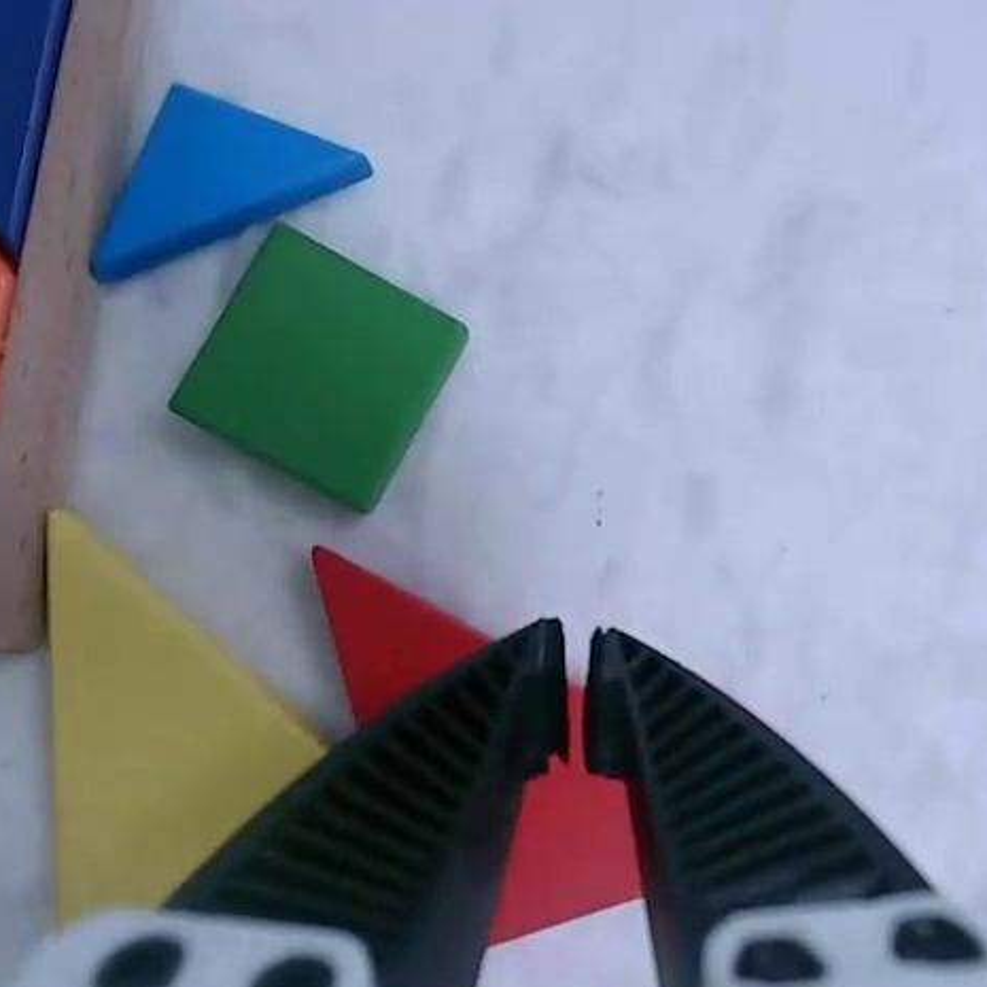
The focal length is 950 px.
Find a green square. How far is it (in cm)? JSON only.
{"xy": [319, 372], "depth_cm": 15.6}
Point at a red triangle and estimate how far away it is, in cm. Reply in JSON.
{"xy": [574, 854], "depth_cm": 15.6}
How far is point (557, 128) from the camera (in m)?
0.17
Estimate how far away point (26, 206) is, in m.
0.15
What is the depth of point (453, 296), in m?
0.17
